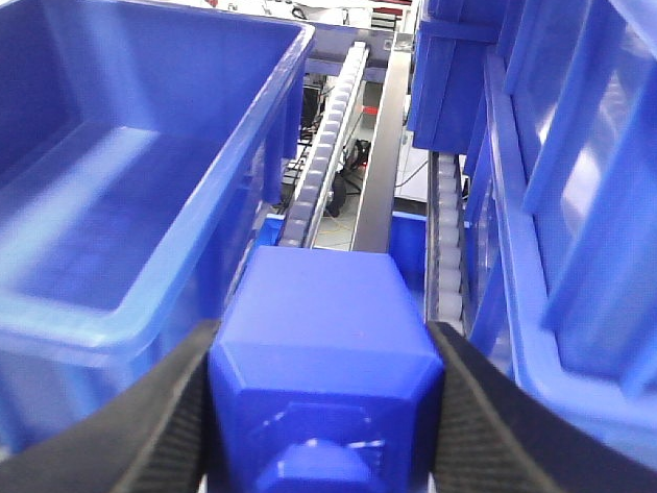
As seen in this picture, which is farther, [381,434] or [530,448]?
[381,434]

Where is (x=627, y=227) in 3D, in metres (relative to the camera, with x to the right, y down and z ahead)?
(0.119, -0.008, 0.205)

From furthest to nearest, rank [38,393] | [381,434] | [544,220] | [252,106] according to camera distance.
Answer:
[252,106] → [544,220] → [38,393] → [381,434]

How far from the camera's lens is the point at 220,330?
104 millimetres

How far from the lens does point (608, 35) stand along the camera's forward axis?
261 mm

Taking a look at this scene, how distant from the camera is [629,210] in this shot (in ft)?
0.669

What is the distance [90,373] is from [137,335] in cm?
3.8

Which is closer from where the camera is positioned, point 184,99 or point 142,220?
point 142,220

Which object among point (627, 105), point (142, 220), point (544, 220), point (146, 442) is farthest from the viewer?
point (142, 220)

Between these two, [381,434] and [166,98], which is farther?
[166,98]

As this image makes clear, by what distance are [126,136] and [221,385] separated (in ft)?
2.147

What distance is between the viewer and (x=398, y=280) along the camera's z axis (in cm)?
13.6

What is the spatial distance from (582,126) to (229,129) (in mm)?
476

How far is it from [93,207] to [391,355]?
535mm

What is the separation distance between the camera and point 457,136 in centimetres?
67.7

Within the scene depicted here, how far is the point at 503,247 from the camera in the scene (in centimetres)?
32.4

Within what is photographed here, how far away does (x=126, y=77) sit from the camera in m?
0.647

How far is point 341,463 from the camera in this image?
8.8 centimetres

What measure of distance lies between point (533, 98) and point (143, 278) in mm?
327

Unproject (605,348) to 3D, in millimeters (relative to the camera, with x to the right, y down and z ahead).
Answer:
(121, 44, 226)

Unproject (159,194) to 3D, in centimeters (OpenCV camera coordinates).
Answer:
(-19.3, -6.0, 58.4)

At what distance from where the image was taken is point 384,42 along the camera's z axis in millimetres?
1008

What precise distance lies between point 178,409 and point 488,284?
0.318 m
